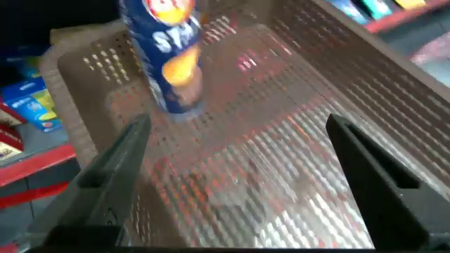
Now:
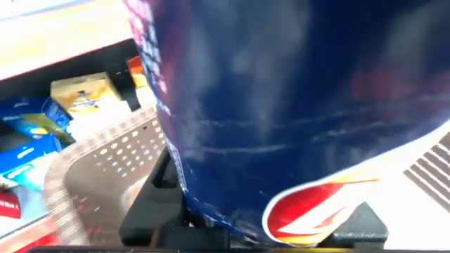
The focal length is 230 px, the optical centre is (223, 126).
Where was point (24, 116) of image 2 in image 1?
[25, 59]
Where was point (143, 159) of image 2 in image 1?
[123, 67]
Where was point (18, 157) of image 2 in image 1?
[21, 88]
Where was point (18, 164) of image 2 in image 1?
[21, 94]
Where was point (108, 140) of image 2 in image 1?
[93, 41]
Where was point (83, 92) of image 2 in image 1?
hidden
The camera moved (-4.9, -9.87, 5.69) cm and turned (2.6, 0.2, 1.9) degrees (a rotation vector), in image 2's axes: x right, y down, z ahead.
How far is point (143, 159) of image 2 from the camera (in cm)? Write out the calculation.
Same point in image 1: (123, 67)
Lens distortion: small
Without the rotation = (123, 67) rotated by (-2.6, -0.2, -1.9) degrees = (121, 81)
Disparity in y = 81 - 159 = -78 px
Pixels from centre = 81 - 126 = -45 px
Depth = (focal length * move down - pixels from centre * move ahead) / disparity = (230 * (-9.87) - (-45) * 5.69) / (-78) = (-2270.1 - (-256.05)) / (-78) = -2014.05 / (-78) = 25.8 cm
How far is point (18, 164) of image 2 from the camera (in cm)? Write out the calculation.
Same point in image 1: (21, 94)
Lens distortion: small
Without the rotation = (21, 94) rotated by (-2.6, -0.2, -1.9) degrees = (20, 111)
Disparity in y = 111 - 164 = -53 px
Pixels from centre = 111 - 126 = -15 px
Depth = (focal length * move down - pixels from centre * move ahead) / disparity = (230 * (-9.87) - (-15) * 5.69) / (-53) = (-2270.1 - (-85.35)) / (-53) = -2184.75 / (-53) = 41.2 cm
